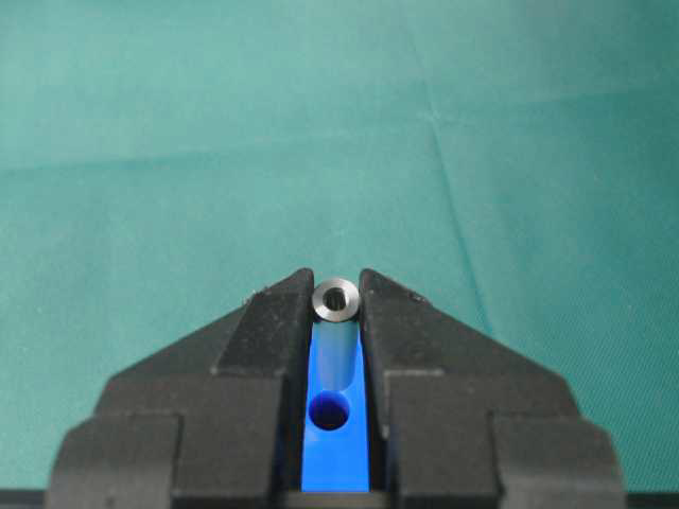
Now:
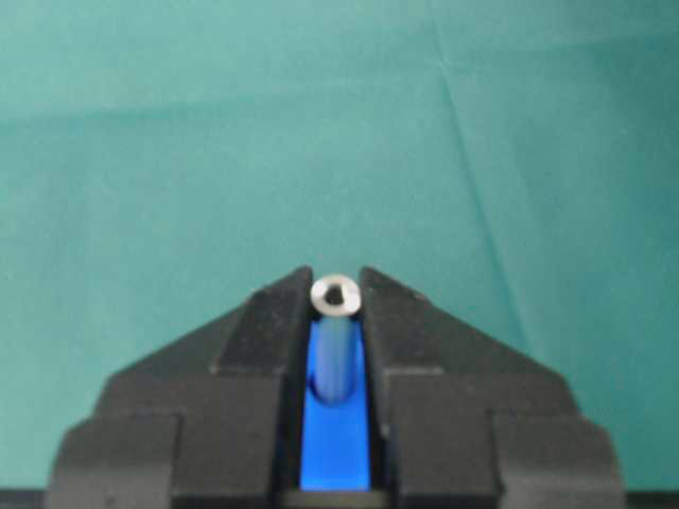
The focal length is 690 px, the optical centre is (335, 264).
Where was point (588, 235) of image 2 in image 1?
[562, 275]
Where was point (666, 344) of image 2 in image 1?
[632, 374]
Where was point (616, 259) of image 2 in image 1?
[588, 296]
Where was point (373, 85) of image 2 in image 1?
[369, 136]
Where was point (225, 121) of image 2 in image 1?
[234, 168]
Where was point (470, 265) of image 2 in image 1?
[455, 302]
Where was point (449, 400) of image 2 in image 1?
on the gripper
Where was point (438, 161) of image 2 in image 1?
[427, 206]
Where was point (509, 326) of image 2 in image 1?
hidden
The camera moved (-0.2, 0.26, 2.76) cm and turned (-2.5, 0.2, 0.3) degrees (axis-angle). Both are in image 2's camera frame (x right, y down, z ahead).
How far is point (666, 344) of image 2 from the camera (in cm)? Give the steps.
Same point in image 1: (632, 374)
Lens distortion: small
With the camera's turn undone = (632, 374) rotated by (2.5, -0.2, -0.3) degrees = (628, 342)
Shift in x = 628 - 666 = -38 px
Pixels from centre = 628 - 335 = 293 px
Depth = (focal length * move right - pixels from centre * move ahead) / shift = (690 * (-0.2) - 293 * 2.76) / (-38) = (-138 - 808.68) / (-38) = -946.68 / (-38) = 24.9 cm
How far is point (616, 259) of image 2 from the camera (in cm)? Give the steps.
Same point in image 1: (588, 296)
Lens distortion: small
With the camera's turn undone = (588, 296) rotated by (2.5, -0.2, -0.3) degrees = (585, 265)
Shift in x = 585 - 616 = -31 px
Pixels from centre = 585 - 335 = 250 px
Depth = (focal length * move right - pixels from centre * move ahead) / shift = (690 * (-0.2) - 250 * 2.76) / (-31) = (-138 - 690) / (-31) = -828 / (-31) = 26.7 cm
